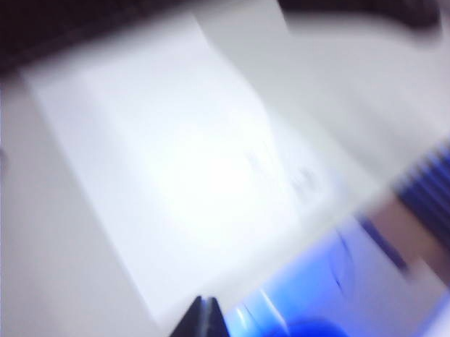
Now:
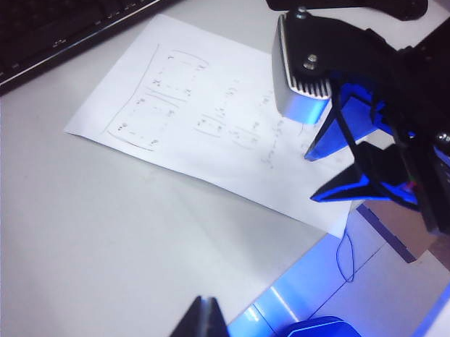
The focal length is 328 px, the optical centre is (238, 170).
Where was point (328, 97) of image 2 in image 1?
moved
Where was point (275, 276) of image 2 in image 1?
[275, 270]
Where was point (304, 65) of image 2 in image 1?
moved
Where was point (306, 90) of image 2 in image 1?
moved
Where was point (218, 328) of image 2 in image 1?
on the gripper
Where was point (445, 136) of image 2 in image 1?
moved
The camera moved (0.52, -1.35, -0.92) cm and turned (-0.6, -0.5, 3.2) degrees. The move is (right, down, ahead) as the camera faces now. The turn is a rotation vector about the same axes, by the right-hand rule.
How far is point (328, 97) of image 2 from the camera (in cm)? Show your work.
Same point in image 1: it moved, so can't triangulate
Depth by eye ~ 17.5 cm
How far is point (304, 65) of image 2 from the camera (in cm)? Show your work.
Same point in image 1: it moved, so can't triangulate
Depth by eye ~ 16.8 cm
